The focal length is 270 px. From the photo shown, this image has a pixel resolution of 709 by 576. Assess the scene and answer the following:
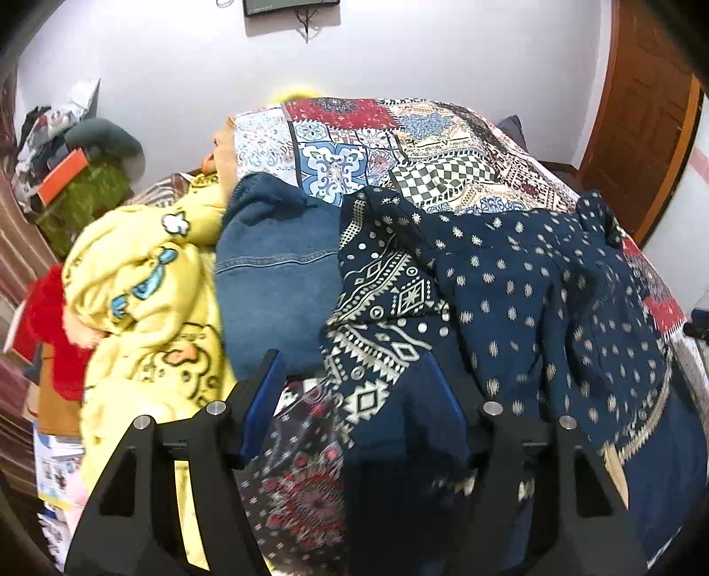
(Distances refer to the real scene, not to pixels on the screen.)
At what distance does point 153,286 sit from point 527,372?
1.112 ft

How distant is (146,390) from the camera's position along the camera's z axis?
190 mm

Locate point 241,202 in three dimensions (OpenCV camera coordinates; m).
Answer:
(-0.146, -0.109, 0.319)

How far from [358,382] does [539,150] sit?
1.98 m

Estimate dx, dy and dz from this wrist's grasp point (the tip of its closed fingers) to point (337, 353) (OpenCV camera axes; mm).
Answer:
(-15, 22, 98)

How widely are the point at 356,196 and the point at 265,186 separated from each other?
123 millimetres

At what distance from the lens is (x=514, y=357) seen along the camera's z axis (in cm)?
17.3

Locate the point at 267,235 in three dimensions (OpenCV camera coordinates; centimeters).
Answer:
(-11.0, -6.5, 32.6)

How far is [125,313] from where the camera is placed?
0.726ft

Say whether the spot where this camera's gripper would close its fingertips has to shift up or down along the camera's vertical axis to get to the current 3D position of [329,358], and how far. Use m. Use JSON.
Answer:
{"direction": "down", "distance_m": 0.026}

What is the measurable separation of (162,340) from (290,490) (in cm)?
18.7

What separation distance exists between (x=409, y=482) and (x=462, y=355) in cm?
10.7

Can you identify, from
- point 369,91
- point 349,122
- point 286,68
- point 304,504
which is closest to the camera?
point 304,504

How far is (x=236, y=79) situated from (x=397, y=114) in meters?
0.82

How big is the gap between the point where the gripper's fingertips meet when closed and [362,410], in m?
0.08

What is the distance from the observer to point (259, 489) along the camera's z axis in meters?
0.17

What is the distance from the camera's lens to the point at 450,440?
2.80 inches

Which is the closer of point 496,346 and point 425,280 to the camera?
point 496,346

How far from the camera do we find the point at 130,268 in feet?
0.74

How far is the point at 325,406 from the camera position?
0.738 ft

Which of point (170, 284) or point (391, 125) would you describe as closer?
point (170, 284)

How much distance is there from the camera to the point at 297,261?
1.039 ft

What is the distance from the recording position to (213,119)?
36.08 inches

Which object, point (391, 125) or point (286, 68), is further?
point (286, 68)

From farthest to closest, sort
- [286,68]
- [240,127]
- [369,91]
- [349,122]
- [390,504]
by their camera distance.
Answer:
[369,91], [286,68], [349,122], [240,127], [390,504]

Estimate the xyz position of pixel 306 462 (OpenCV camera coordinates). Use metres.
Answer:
(-0.039, 0.142, 0.185)

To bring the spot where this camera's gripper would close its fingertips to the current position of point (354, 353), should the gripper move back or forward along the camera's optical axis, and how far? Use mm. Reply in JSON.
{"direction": "forward", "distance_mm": 96}
